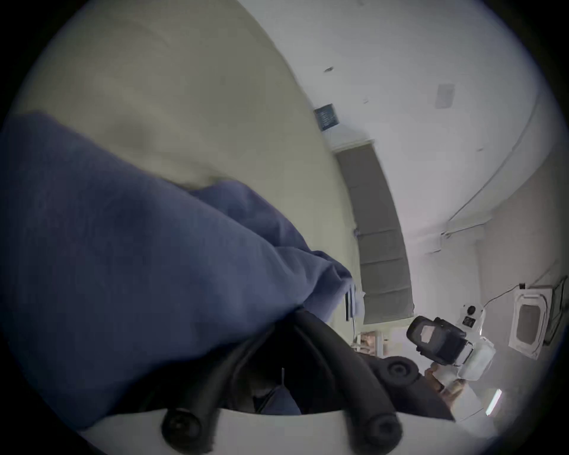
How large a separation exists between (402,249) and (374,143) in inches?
30.60

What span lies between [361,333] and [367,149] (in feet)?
3.76

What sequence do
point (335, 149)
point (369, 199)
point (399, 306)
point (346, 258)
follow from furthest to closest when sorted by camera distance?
point (335, 149)
point (369, 199)
point (399, 306)
point (346, 258)

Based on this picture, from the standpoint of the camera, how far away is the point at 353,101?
0.76 metres

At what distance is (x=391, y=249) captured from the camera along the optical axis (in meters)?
0.77

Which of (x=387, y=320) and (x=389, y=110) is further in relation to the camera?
(x=389, y=110)

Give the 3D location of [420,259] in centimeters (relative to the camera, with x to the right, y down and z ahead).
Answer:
(409.8, 95.1, 392.9)

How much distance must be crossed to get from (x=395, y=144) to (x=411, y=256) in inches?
176.23

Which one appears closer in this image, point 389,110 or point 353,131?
point 389,110

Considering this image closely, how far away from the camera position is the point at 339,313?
0.42 m

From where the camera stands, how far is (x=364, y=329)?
28.08 inches

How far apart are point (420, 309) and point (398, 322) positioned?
466.7 cm

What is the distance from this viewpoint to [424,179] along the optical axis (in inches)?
58.87

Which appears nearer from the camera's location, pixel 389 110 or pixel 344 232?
pixel 344 232

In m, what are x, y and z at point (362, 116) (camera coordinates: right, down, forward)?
(0.504, -0.726, 0.864)

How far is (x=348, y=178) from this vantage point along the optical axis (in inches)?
38.54

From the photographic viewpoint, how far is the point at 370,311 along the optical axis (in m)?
0.72

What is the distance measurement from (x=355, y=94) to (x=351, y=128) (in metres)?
0.27

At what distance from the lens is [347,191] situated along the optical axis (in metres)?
0.95

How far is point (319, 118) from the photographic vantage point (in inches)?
35.24

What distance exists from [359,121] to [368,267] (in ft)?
3.04

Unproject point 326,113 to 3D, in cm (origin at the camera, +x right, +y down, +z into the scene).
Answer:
(25.5, -70.6, 85.7)

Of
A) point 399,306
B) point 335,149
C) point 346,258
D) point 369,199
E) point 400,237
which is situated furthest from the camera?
point 335,149
